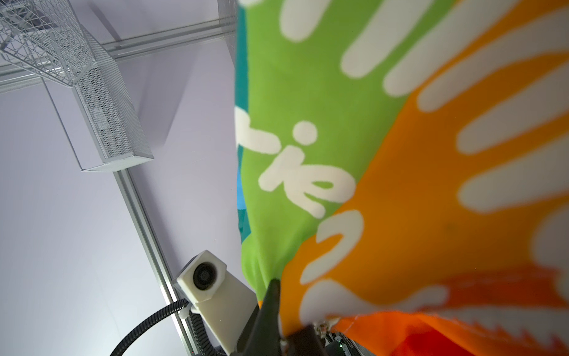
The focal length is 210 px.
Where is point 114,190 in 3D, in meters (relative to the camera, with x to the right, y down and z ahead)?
(-0.463, 0.032, 0.563)

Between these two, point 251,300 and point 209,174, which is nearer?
point 251,300

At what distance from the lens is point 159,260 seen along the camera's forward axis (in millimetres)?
582

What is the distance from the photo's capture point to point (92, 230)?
560 millimetres

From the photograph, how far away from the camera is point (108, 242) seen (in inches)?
22.43

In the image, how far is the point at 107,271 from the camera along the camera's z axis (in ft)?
1.884

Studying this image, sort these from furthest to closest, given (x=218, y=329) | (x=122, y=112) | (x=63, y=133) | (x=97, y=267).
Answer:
(x=97, y=267) > (x=63, y=133) > (x=122, y=112) > (x=218, y=329)

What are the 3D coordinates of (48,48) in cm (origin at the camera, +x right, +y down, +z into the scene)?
(-45.5, -23.4, 38.9)

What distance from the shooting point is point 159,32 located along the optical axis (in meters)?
0.545

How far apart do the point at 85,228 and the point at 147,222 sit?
0.157 meters

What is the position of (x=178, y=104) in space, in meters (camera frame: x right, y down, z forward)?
(-0.301, -0.196, 0.583)

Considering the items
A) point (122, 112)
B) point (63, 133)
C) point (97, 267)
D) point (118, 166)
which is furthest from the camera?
point (97, 267)

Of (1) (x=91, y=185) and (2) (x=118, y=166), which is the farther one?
(1) (x=91, y=185)

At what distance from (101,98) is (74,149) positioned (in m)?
0.109

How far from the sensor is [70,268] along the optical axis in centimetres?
55.6

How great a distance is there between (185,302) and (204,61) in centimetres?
59.4

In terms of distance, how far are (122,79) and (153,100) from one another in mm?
79

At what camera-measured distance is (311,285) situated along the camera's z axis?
0.246 ft

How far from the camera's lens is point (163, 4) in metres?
0.466

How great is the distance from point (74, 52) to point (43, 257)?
497 mm

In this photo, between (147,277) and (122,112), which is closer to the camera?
(122,112)

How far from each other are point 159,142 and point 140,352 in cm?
56.4

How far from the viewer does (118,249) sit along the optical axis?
0.575 m
